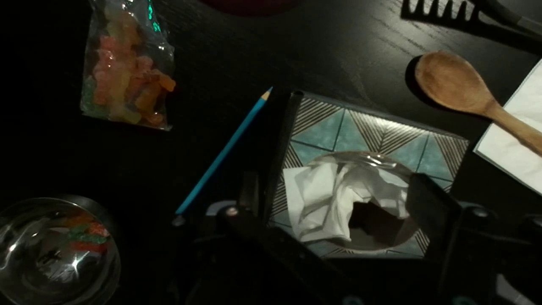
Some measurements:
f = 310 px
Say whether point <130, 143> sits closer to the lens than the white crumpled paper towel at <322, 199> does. No.
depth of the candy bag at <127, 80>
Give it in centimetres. About 28.7 centimetres.
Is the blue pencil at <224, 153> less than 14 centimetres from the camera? No.
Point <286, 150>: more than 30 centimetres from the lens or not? No.
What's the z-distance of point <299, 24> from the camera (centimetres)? About 30.0 centimetres.
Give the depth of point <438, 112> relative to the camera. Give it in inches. About 12.5 inches.
